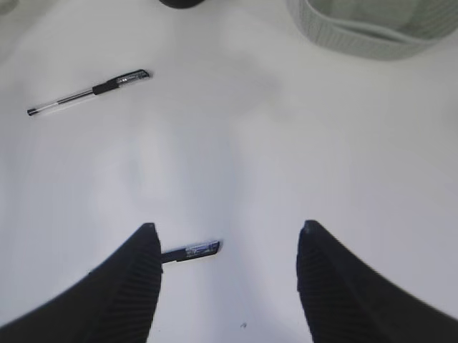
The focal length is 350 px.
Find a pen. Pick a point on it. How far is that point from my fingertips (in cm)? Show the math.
Where the fingertips would meet: pixel (227, 231), depth ≈ 12.1 cm
Pen: pixel (127, 78), depth ≈ 41.4 cm
Ahead = object depth − fingertip depth = 41.4 − 12.1 = 29.3 cm
Right of the fingertips ≈ -11.9 cm
Down from the fingertips ≈ -11.8 cm
Distance = √(ahead² + right² + down²) = √(29.3² + (-11.9)² + (-11.8)²) = 33.8 cm
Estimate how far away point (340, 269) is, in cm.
8.5
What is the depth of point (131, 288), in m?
0.09
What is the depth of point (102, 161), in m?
0.41
